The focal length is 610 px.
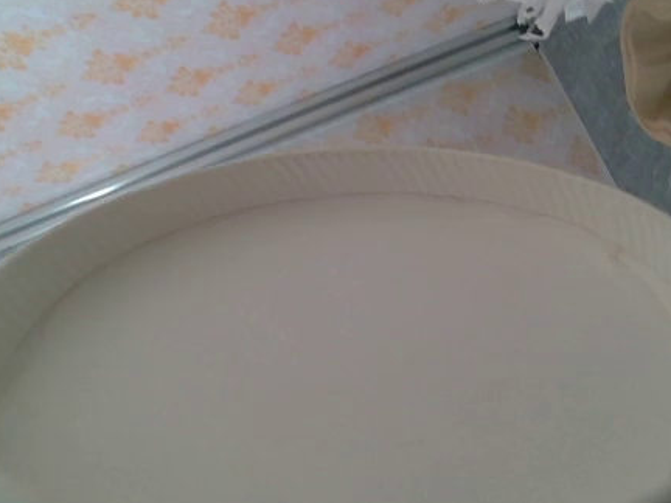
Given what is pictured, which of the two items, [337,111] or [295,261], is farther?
[337,111]

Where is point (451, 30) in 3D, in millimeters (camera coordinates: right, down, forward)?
(148, -282, 779)

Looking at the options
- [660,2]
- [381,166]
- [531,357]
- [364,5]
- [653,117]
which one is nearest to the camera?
[531,357]

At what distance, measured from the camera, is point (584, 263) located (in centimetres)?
10.8

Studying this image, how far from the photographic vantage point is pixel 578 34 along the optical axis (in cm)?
65.6

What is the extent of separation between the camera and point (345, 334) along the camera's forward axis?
98 millimetres

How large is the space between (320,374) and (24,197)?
0.759 metres

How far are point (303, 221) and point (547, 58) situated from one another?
0.701 m

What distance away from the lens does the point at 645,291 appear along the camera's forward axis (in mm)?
100

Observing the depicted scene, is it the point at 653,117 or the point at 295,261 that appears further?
the point at 653,117

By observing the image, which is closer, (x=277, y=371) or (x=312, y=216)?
(x=277, y=371)

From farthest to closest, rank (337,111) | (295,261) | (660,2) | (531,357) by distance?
(337,111) > (660,2) > (295,261) > (531,357)

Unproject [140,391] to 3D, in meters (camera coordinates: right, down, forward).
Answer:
(-0.029, 0.021, 0.090)

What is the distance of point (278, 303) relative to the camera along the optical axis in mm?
106

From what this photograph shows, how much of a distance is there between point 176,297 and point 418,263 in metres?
0.044

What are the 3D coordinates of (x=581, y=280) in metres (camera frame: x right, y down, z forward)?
(0.043, 0.005, 0.104)

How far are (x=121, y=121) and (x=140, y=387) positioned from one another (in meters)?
0.646

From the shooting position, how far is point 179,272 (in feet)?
0.379

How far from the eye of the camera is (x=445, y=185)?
13.3 centimetres

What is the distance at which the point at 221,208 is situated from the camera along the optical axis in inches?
5.23

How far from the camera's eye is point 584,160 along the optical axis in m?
0.794

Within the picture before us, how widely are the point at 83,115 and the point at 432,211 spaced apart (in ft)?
1.967

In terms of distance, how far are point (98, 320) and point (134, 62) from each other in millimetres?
551
